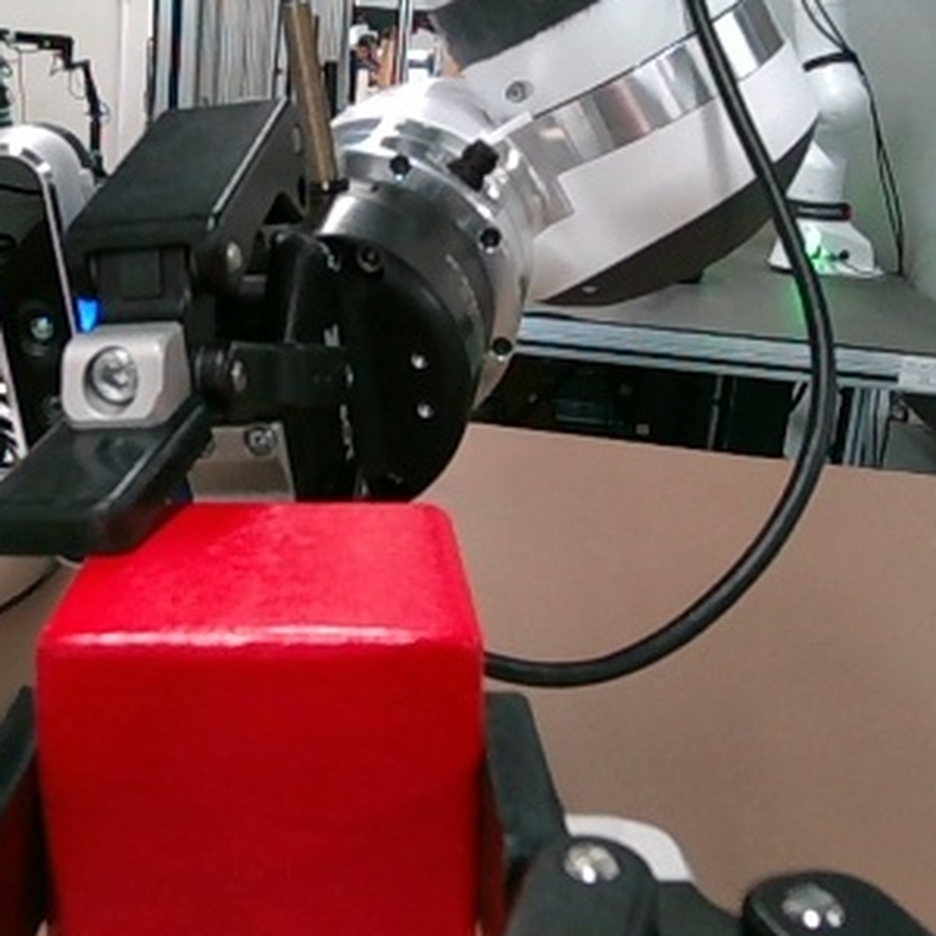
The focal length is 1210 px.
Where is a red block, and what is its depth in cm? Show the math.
Location: (260, 675)
Edge pixels: (39, 765), (478, 765)
Span in the image = 478 - 39 = 439 px
Physical span ≈ 5.0 cm
Distance from the camera = focal length · physical span / span in the image = 1210 · 5.0 / 439 = 13.8 cm
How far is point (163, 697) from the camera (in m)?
0.135
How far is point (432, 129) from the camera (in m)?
0.324
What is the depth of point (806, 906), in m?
0.106
